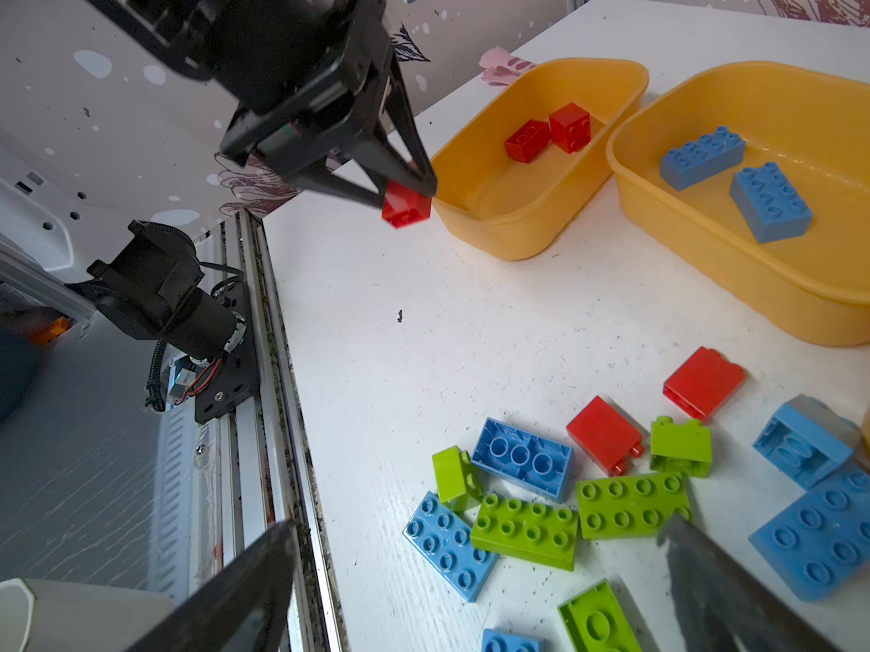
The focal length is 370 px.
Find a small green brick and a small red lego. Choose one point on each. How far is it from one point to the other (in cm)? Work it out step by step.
Small green brick: at (530, 531), depth ≈ 22.5 cm
Small red lego: at (707, 379), depth ≈ 24.5 cm
Gap across the image ≈ 14.5 cm
Depth gap = 24.5 - 22.5 = 2.0 cm
Total distance = √(gap across the image² + depth gap²) = √(14.5² + 2.0²) = 14.6 cm
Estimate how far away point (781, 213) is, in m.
0.281
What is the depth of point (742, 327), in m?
0.271
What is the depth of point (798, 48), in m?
0.421
